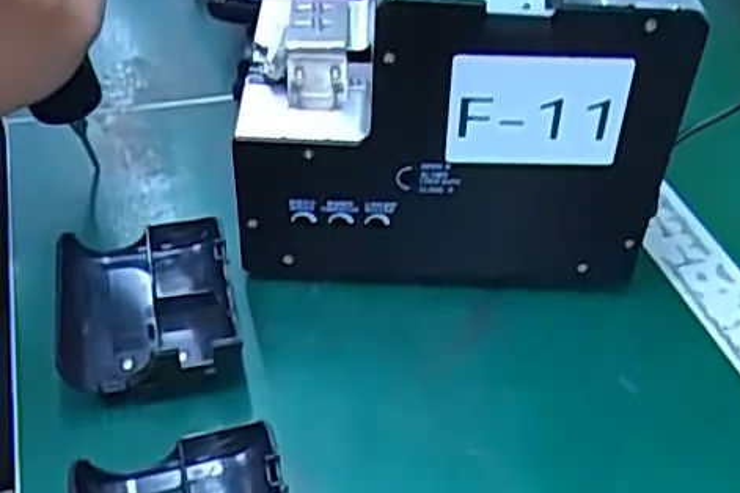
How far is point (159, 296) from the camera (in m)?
0.356
